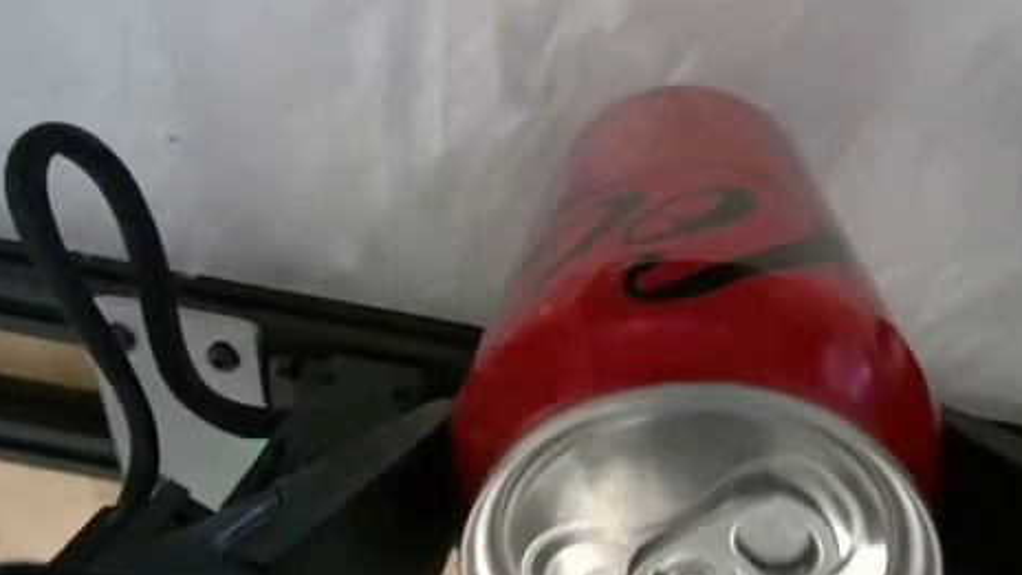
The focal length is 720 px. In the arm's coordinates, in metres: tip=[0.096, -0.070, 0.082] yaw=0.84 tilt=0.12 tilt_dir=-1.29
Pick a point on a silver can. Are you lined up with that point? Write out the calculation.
Silver can: pixel (703, 549)
Going straight down, the gripper lands at: (664, 437)
Gap right in the picture ≈ 0.003 m
Gap up in the picture ≈ 0.009 m (as if seen from straight overhead; perspective puts the point's pixel below the landing spot)
Picture right, in the arm's axes = (cos(yaw), sin(yaw)) = (cos(0.84), sin(0.84)) = (0.667, 0.745)
Picture up, in the arm's axes = (-sin(yaw), cos(yaw)) = (-0.745, 0.667)
Move = gap right × picture right + gap up × picture up = 0.003 × (0.667, 0.745) + 0.009 × (-0.745, 0.667) = (-0.005, 0.008) m
Target = tip + move = (0.096, -0.070) + (-0.005, 0.008) = (0.091, -0.062) m
Distance to move = √((-0.005)² + 0.008²) = 0.009 m
Lined up (within 0.02 m)? 0.009 < 0.02, so yes
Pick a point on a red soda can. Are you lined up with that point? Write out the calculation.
Red soda can: pixel (697, 424)
Going straight down, the gripper lands at: (664, 437)
Gap right in the picture ≈ 0.002 m
Gap up in the picture ≈ 0.023 m
Picture right, in the arm's axes = (cos(yaw), sin(yaw)) = (cos(0.84), sin(0.84)) = (0.667, 0.745)
Picture up, in the arm's axes = (-sin(yaw), cos(yaw)) = (-0.745, 0.667)
Move = gap right × picture right + gap up × picture up = 0.002 × (0.667, 0.745) + 0.023 × (-0.745, 0.667) = (-0.016, 0.017) m
Target = tip + move = (0.096, -0.070) + (-0.016, 0.017) = (0.080, -0.053) m
Distance to move = √((-0.016)² + 0.017²) = 0.023 m
Lined up (within 0.02 m)? 0.023 ≥ 0.02, so no
